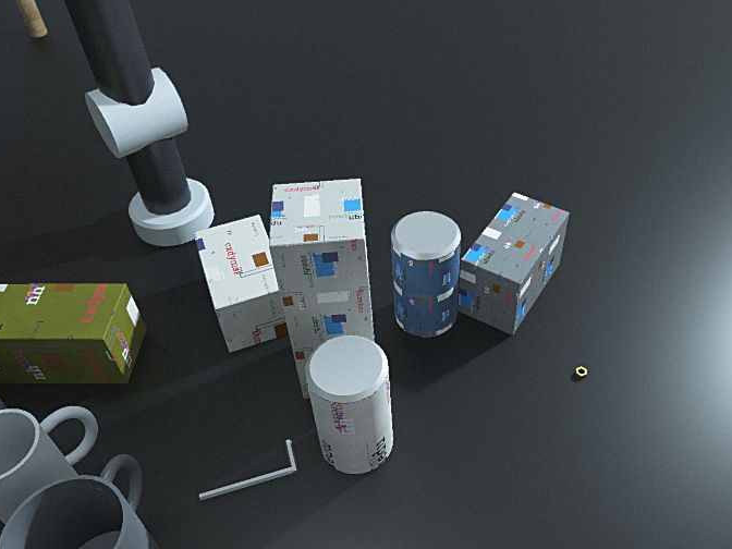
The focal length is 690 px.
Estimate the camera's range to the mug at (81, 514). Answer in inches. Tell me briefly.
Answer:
The mug at (81, 514) sits 22.3 inches from the camera.
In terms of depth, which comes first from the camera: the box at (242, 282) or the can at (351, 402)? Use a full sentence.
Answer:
In the depth comparison of the box at (242, 282) and the can at (351, 402), the closer one is the can.
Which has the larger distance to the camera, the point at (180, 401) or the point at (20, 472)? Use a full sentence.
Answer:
Comparing how far the point at (180, 401) and the point at (20, 472) are from the camera, the farther is the point at (180, 401).
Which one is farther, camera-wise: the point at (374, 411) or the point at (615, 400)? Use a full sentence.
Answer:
Seen from the camera, of the point at (374, 411) and the point at (615, 400) the further one is the point at (615, 400).
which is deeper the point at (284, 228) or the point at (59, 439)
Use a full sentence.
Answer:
Between the point at (284, 228) and the point at (59, 439), the more distant from the lens is the point at (59, 439).
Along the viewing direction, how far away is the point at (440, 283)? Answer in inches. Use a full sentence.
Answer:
As far as I can tell, the point at (440, 283) is 26.0 inches from the camera.
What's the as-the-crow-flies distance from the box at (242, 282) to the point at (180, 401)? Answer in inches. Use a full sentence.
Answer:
From the box at (242, 282) to the point at (180, 401) it is 5.1 inches.
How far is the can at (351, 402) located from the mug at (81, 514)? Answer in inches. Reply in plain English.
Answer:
Straight-line distance, the can at (351, 402) to the mug at (81, 514): 9.3 inches.
